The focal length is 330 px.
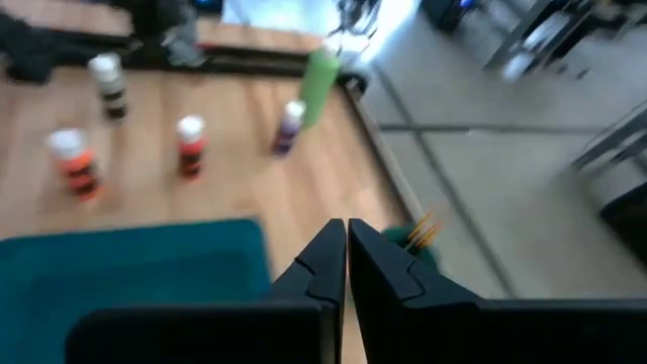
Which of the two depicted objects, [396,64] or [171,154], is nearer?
[171,154]

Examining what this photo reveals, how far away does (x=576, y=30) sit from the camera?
3.127 m

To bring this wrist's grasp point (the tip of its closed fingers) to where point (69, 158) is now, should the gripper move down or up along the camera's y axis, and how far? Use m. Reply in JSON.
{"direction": "up", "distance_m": 0.041}

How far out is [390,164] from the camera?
60.6 centimetres

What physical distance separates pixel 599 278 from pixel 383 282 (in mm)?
2488

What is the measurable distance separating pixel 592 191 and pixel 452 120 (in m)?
1.176

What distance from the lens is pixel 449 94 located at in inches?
101.81

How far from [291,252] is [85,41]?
49.7 cm

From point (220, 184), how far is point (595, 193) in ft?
9.535

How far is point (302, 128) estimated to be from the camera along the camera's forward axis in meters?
0.607

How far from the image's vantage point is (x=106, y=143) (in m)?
0.464

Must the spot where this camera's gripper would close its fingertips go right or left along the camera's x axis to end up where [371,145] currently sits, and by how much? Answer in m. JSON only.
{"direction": "right", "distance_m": 0.085}

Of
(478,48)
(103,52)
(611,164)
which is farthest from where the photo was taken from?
(478,48)

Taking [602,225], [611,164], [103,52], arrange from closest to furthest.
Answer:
[103,52]
[602,225]
[611,164]

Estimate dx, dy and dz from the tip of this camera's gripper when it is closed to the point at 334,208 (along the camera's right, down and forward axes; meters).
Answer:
(0.009, 0.029, 0.414)

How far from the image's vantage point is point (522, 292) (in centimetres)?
165.3

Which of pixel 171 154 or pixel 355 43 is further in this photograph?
pixel 355 43

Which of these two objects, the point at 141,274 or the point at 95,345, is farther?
the point at 141,274

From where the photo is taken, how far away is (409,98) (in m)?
2.372

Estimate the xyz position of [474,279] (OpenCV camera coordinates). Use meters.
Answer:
(0.753, 0.496, 1.609)

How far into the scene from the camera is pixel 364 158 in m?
0.613

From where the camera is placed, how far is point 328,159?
582mm

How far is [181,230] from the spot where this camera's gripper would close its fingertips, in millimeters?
310

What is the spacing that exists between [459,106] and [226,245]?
2.497 metres

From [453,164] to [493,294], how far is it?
2.703 feet

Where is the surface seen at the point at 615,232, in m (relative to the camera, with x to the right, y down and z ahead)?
(1.950, 0.354, 2.158)

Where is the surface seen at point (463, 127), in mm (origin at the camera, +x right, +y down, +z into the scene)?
(1023, -368, 2363)
